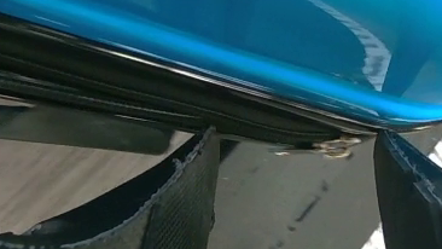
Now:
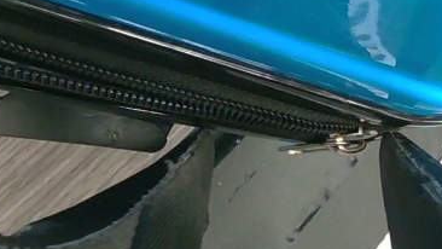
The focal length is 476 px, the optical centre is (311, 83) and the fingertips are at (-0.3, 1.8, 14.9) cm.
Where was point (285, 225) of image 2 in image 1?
[286, 215]
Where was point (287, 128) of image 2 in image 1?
[280, 136]
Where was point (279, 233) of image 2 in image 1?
[281, 223]
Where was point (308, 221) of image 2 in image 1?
[308, 212]
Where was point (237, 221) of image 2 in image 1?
[241, 212]
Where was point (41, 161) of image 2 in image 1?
[62, 163]
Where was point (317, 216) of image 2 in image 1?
[316, 207]
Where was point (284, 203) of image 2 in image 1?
[285, 195]
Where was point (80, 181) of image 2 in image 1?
[97, 180]
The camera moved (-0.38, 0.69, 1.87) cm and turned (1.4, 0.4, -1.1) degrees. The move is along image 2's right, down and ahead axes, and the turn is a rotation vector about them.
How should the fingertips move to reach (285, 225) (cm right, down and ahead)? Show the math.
Same point in image 1: (286, 215)
Lens distortion: small
Without the rotation = (286, 215) rotated by (-1.4, -0.4, 1.1) degrees = (280, 227)
Disparity in x = 280 − 285 = -5 px, too small to triangulate
Estimated depth ≈ 25.2 cm
Right of the camera = (x − centre x) × depth ÷ focal length = (285 − 311) × 25.2 ÷ 476 = -1.4 cm
Down from the camera = (y − centre y) × depth ÷ focal length = (225 − 83) × 25.2 ÷ 476 = 7.5 cm
Offset = (right, down, depth) − fingertips = (-1.4, 7.5, 25.2) − (-0.3, 1.8, 14.9) = (-1.1, 5.7, 10.3) cm
Would closing now pinch that exact spot? no
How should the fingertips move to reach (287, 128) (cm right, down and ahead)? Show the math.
Same point in image 1: (280, 136)
Lens distortion: small
Without the rotation = (280, 136) rotated by (-1.4, -0.4, 1.1) degrees = (275, 147)
Disparity in y = 147 − 128 = 19 px
Pixels from centre = 147 − 83 = 64 px
Depth = (focal length × move down − pixels from centre × move ahead) ÷ disparity = (476 × 0.69 − 64 × 1.87) ÷ 19 = (328.44 − 119.68) ÷ 19 = 208.76 ÷ 19 = 11.0 cm
Right of the camera = (x − centre x) × depth ÷ focal length = (287 − 311) × 11.0 ÷ 476 = -0.6 cm
Down from the camera = (y − centre y) × depth ÷ focal length = (128 − 83) × 11.0 ÷ 476 = 1.0 cm
Offset = (right, down, depth) − fingertips = (-0.6, 1.0, 11.0) − (-0.3, 1.8, 14.9) = (-0.3, -0.8, -3.9) cm
Would closing now pinch that exact spot? no
